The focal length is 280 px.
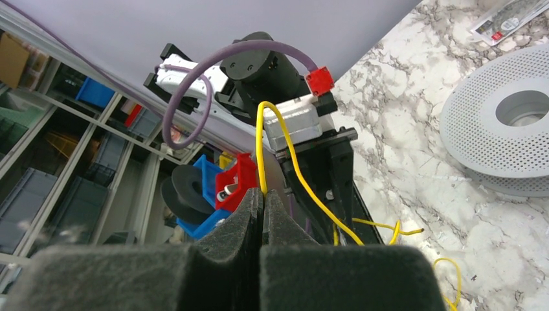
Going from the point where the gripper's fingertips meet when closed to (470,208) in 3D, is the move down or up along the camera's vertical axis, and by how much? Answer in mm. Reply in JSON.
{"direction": "down", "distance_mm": 58}

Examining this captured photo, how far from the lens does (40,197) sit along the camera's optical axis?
177.8 centimetres

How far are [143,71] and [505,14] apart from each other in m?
0.823

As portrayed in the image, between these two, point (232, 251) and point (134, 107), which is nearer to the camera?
point (232, 251)

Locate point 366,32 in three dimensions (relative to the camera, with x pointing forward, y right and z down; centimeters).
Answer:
(77.7, 25.1, -34.6)

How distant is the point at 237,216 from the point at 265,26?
729 mm

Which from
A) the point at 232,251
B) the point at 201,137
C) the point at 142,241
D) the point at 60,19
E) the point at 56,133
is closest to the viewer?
the point at 232,251

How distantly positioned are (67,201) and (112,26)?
1570 mm

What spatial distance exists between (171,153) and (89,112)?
2.413 feet

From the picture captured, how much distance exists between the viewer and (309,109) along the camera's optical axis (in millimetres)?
215

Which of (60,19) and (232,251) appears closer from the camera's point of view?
(232,251)

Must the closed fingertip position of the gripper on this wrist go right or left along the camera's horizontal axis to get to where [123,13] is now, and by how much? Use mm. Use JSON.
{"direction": "left", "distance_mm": 358}

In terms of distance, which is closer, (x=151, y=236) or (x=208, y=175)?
(x=208, y=175)

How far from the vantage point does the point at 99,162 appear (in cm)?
218.5

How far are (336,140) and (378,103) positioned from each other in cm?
44.2

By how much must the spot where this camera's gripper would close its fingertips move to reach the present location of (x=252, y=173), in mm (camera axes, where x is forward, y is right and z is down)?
(724, -67, 31)

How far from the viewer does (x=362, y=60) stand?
0.761 metres

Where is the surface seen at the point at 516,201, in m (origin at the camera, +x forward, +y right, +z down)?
(0.377, 0.328, 0.060)

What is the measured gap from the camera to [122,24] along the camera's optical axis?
0.678m

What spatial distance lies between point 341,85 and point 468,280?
555 mm

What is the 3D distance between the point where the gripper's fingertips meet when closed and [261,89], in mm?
155

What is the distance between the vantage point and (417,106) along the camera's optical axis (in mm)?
565

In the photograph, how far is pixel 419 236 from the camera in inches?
17.73

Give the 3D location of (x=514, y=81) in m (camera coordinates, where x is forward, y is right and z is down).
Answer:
(0.384, 0.330, -0.104)

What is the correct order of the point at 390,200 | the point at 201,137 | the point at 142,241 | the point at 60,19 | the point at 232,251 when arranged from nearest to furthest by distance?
the point at 232,251 < the point at 390,200 < the point at 60,19 < the point at 201,137 < the point at 142,241

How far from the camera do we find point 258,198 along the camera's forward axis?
12.3 cm

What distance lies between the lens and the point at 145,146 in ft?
8.070
